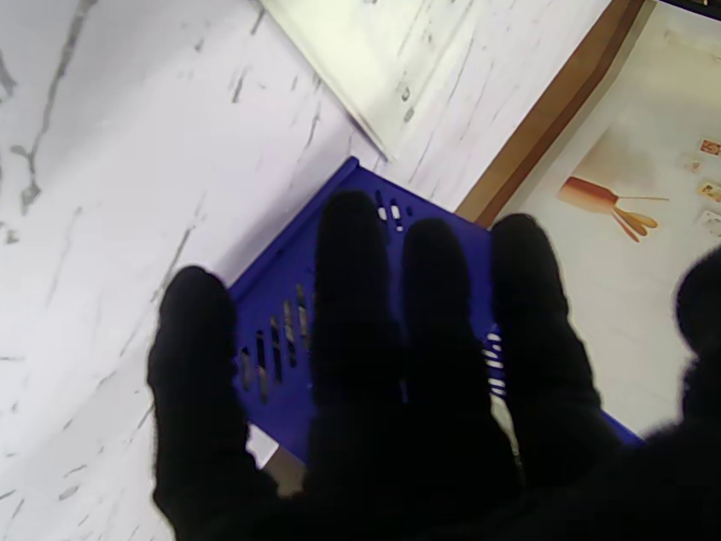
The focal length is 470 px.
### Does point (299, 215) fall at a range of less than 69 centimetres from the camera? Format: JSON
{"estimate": true}

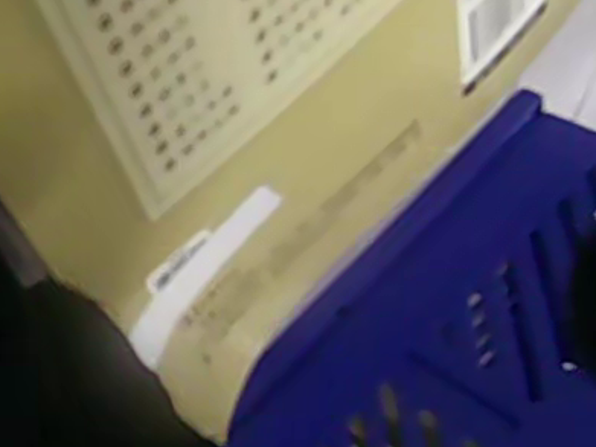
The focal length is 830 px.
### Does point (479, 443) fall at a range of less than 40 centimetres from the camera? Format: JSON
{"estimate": true}

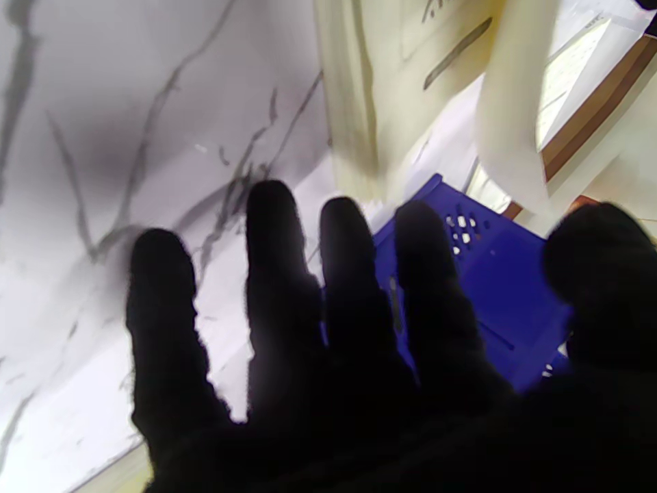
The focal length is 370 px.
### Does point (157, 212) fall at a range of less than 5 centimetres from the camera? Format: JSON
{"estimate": false}

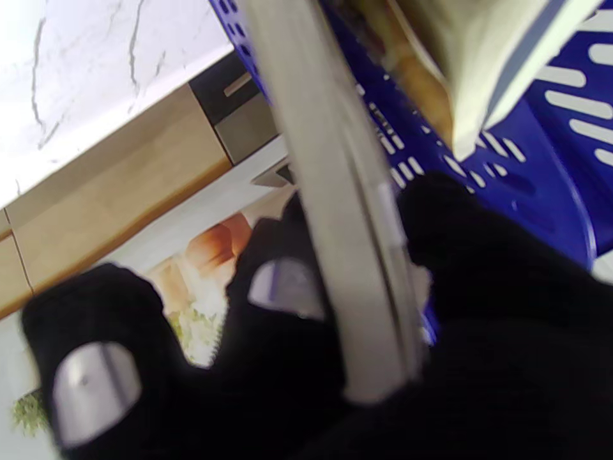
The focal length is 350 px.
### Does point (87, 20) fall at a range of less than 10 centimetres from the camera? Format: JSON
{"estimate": false}

